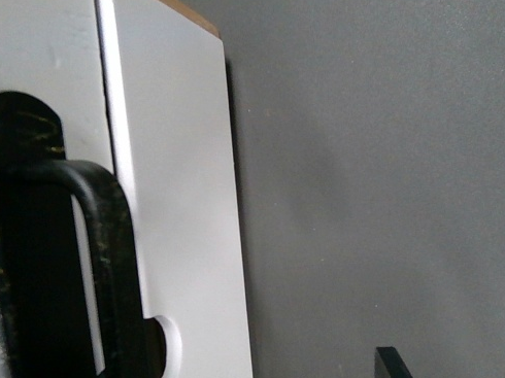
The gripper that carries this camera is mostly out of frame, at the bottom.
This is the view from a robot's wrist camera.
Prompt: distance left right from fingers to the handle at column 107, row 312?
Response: 0.043 metres left

